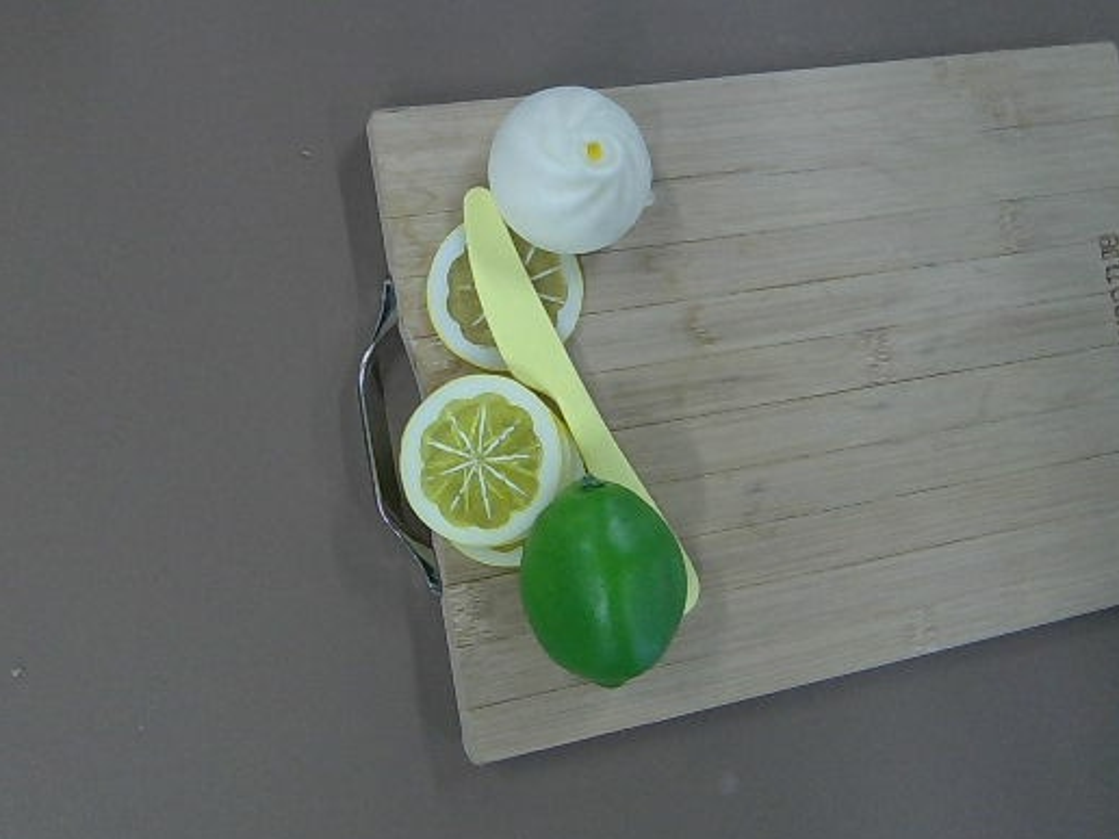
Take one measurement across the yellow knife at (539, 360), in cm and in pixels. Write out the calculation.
Physical size ≈ 2.1 cm
Edges: (514, 374), (564, 348)
Size in pixels = √((564 - 514)² + (374 - 348)²) = 56 px
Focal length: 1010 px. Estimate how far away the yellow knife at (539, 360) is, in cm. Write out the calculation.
Distance from the camera = focal length × physical size / size in pixels = 1010 × 2.1 / 56 = 37.9 cm
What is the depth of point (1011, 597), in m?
0.412
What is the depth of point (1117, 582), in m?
0.423
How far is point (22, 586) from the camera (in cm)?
34.7
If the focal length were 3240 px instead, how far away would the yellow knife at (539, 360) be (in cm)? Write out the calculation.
Distance from the camera = focal length × physical size / size in pixels = 3240 × 2.1 / 56 = 121.5 cm
